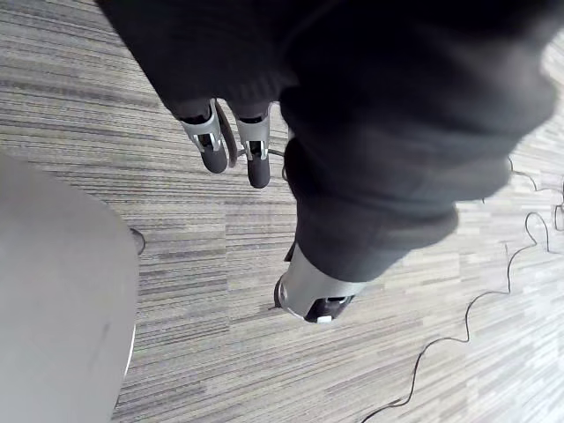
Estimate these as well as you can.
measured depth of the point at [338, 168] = 0.065 m
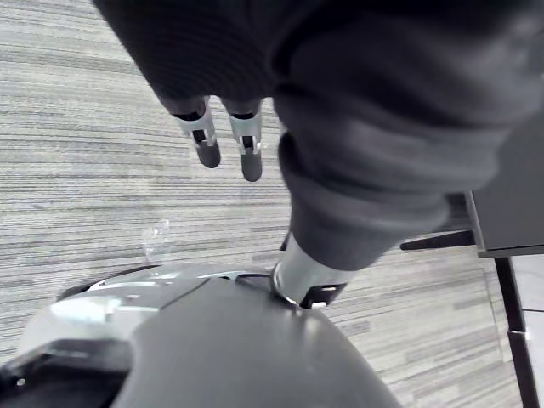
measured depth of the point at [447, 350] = 0.801 m
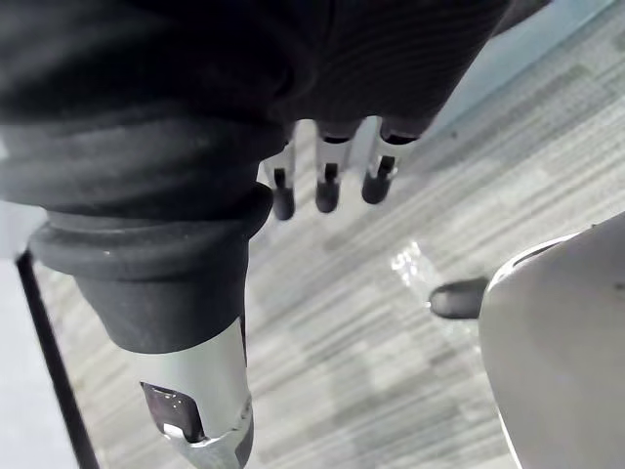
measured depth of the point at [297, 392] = 0.667 m
